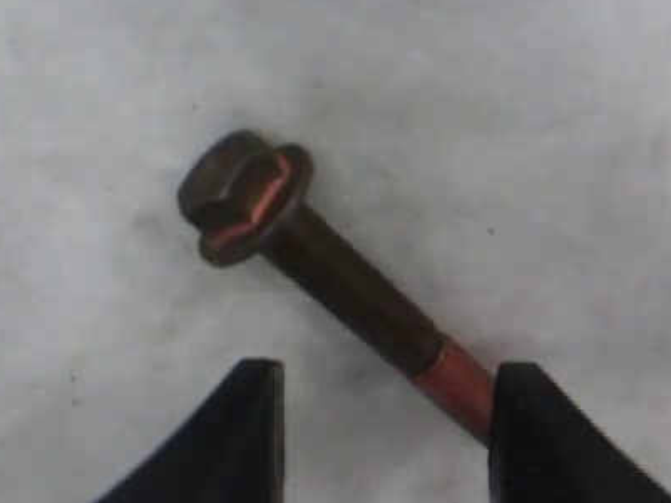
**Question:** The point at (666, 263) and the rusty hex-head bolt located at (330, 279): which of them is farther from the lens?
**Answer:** the point at (666, 263)

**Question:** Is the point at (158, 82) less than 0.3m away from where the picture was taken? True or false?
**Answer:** true

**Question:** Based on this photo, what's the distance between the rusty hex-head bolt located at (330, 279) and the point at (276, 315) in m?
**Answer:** 0.022m

